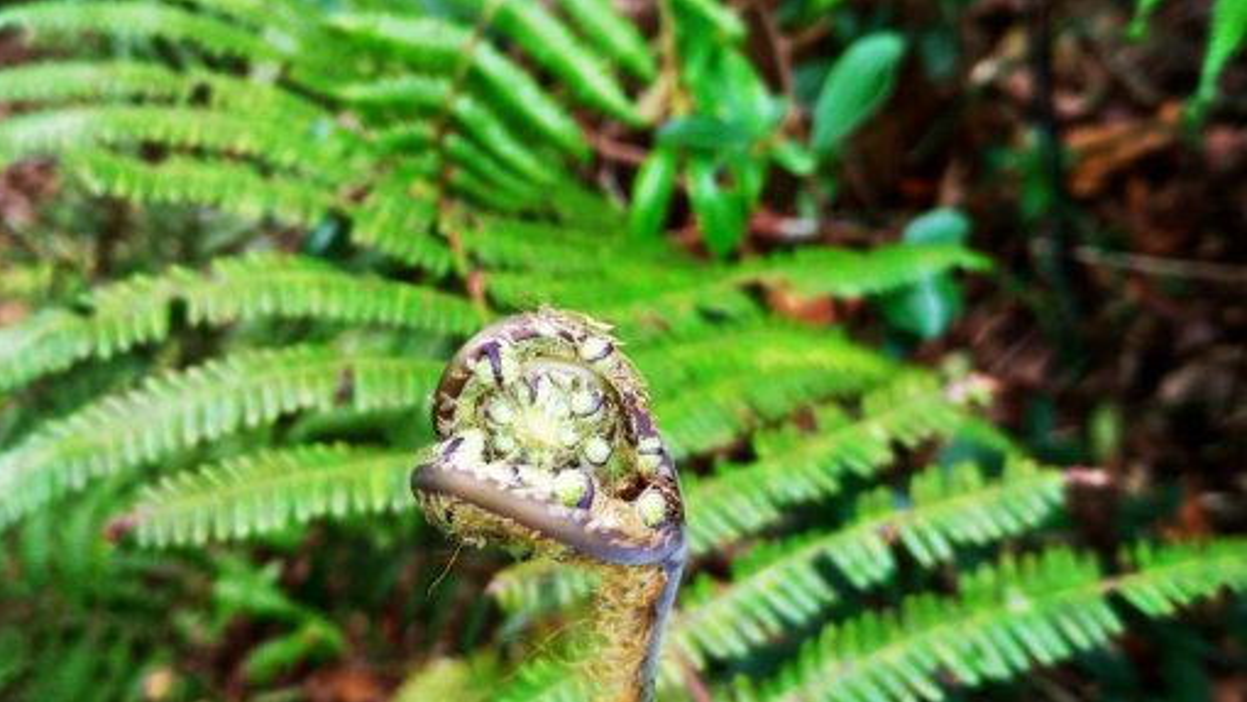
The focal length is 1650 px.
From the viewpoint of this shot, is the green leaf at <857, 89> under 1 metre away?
yes
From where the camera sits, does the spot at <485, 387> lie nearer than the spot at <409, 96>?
yes
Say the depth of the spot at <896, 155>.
0.685 metres
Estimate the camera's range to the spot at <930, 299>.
0.546 metres
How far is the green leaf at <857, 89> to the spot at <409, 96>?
0.158 metres
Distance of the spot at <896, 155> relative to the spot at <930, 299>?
0.151 metres
